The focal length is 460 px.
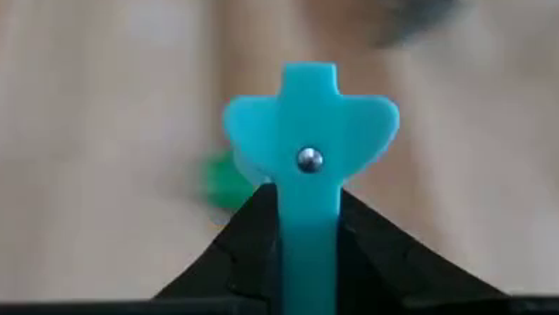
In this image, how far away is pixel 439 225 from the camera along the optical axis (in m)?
0.182

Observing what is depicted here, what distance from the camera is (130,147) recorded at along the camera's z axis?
0.168 metres

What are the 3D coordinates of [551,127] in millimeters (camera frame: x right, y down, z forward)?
(126, -14, 215)

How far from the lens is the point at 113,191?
6.30 inches

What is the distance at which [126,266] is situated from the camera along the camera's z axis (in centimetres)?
15.1

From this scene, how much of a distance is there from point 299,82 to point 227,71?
10.0cm

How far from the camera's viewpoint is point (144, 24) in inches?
7.62

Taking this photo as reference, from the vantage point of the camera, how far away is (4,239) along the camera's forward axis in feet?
0.479

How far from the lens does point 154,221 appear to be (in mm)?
159

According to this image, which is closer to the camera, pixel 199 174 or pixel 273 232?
pixel 273 232

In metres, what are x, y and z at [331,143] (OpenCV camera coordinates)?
(0.010, -0.003, 0.093)

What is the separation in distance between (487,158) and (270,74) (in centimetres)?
10.1

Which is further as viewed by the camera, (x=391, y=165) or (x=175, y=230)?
(x=391, y=165)

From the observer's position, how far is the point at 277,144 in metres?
0.093

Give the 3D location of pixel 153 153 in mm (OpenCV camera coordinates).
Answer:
(-47, -2, 169)

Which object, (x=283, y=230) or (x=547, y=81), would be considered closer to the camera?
(x=283, y=230)

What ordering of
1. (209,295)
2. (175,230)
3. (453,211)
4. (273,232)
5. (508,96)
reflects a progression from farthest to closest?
(508,96) > (453,211) > (175,230) > (273,232) > (209,295)

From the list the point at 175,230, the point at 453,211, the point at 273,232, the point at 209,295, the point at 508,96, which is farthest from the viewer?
the point at 508,96

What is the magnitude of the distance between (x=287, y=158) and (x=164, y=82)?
108 mm

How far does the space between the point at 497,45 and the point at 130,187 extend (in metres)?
0.191

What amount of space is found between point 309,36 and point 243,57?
3.5cm

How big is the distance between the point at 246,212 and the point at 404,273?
0.110ft

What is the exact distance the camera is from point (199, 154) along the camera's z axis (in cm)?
17.3
